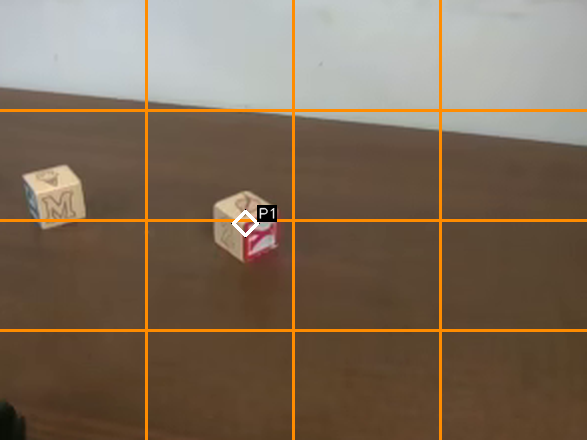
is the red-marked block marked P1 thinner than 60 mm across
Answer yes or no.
yes
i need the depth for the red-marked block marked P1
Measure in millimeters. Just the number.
404
